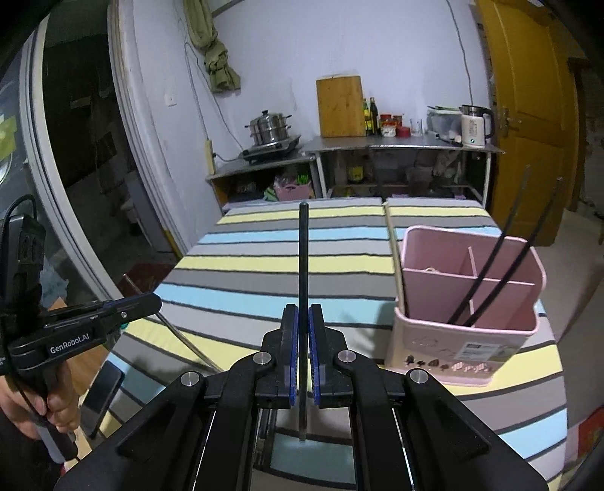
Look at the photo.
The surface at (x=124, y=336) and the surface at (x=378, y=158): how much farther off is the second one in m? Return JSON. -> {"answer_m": 1.0}
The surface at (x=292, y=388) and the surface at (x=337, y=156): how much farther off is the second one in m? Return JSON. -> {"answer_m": 1.3}
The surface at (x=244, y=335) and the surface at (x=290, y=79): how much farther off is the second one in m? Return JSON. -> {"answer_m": 1.0}
